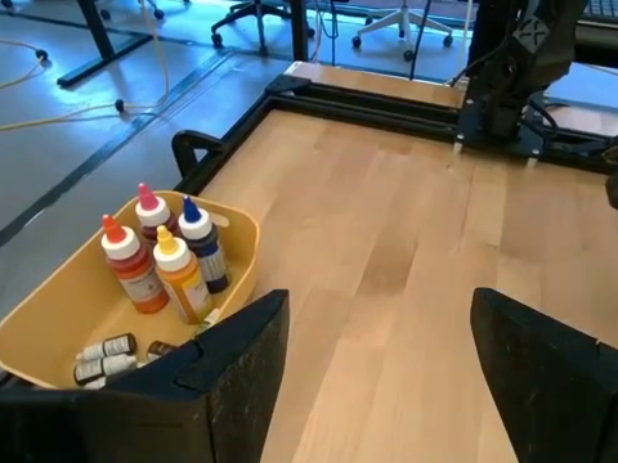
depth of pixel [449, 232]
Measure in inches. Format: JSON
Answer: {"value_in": 19.4}
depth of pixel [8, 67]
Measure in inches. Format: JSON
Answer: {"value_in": 109.2}
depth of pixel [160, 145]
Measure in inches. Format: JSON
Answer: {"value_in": 84.3}
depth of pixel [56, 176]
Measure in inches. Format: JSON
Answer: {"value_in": 78.9}
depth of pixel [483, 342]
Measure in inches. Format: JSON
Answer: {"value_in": 3.7}
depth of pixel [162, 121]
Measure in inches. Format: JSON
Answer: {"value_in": 90.2}
